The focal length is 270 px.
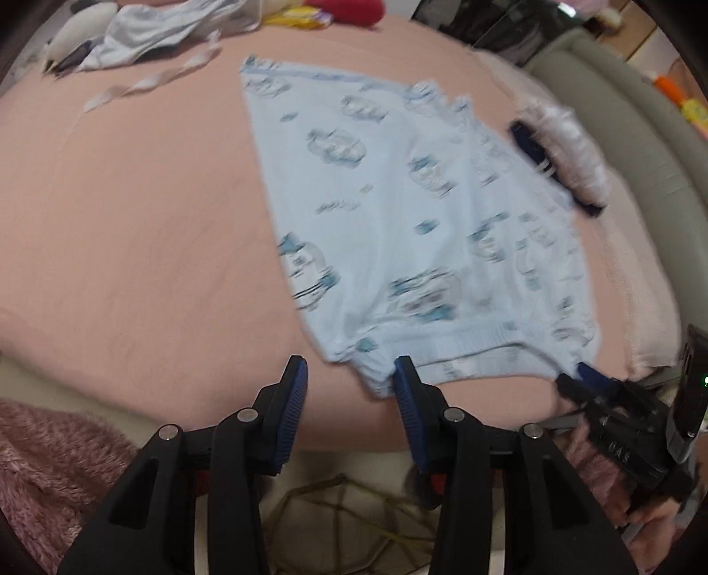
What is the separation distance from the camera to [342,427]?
0.376 feet

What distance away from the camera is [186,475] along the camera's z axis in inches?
2.14

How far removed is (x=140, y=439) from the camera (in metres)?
0.083

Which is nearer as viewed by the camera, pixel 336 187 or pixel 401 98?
pixel 336 187

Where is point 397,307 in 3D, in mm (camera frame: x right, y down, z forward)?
(25, 7, 135)

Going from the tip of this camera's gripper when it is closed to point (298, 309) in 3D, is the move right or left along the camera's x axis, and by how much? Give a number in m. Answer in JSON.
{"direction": "left", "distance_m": 0.023}

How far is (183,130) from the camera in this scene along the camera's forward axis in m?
0.146

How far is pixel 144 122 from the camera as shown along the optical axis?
0.452 feet

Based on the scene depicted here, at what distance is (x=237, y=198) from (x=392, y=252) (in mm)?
92

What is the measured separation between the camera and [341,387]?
121 mm

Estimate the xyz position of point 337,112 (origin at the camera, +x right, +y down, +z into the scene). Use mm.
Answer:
(-8, -147, 186)

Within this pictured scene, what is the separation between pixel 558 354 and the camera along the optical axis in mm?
162

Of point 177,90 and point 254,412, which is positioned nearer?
point 254,412

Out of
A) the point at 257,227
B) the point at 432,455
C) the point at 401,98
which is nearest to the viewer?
the point at 432,455

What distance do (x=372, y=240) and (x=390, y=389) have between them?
0.076 metres

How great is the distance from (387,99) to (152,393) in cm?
29.9

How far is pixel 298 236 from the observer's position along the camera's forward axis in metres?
0.134

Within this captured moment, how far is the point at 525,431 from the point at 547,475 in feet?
0.057

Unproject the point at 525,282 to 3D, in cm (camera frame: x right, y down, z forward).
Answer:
(13.4, -0.9, 17.6)

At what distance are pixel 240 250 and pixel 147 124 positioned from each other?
0.151 m

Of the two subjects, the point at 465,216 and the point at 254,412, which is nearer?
the point at 254,412

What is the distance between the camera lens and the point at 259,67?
19.5cm

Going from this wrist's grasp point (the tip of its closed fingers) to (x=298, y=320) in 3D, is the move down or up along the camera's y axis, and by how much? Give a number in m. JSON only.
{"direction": "up", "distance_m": 0.023}

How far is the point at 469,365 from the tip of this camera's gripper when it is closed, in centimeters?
6.9

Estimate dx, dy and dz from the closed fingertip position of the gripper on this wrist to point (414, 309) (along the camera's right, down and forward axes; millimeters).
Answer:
(34, -27, 7)

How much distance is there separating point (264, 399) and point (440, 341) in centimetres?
9.3

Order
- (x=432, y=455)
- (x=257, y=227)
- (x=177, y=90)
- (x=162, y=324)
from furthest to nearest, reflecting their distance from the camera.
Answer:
1. (x=177, y=90)
2. (x=257, y=227)
3. (x=162, y=324)
4. (x=432, y=455)
